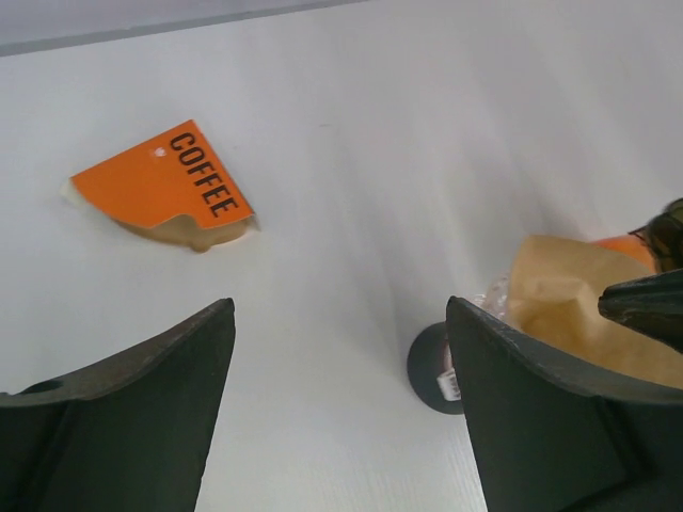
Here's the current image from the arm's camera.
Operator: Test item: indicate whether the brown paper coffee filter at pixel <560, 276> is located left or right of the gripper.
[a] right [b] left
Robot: a
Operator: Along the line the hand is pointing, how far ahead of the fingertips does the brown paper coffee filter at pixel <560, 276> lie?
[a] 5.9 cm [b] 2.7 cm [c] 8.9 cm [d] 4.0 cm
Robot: a
